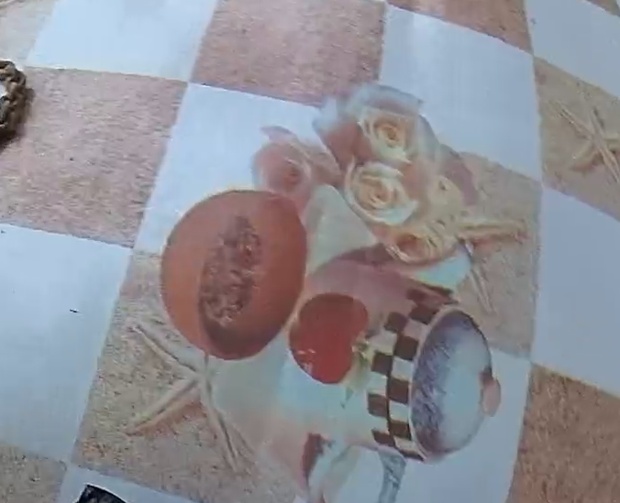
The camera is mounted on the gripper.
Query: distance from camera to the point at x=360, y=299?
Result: Roughly 17.2cm
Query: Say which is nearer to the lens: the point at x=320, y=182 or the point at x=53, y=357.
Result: The point at x=53, y=357
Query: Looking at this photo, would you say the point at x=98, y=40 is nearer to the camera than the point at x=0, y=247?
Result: No
